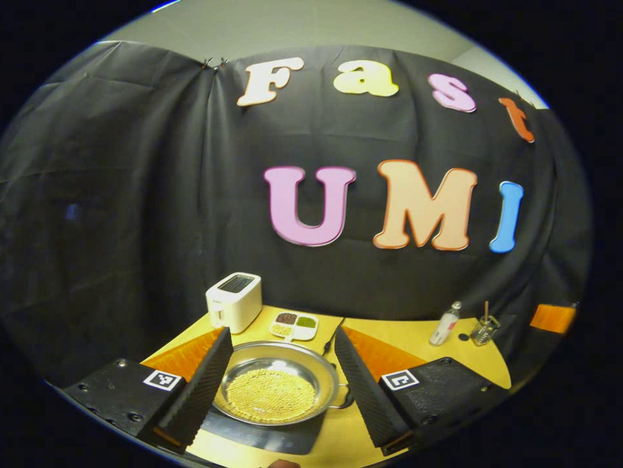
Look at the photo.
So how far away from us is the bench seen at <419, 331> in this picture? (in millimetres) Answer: 607 millimetres
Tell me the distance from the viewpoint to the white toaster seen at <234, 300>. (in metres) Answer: 0.551 metres
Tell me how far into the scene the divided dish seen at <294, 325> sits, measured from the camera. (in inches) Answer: 25.9 inches
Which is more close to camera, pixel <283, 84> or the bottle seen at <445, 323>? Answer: the bottle seen at <445, 323>
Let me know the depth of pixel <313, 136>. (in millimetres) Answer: 637 millimetres
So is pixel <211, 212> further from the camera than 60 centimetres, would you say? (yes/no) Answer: yes
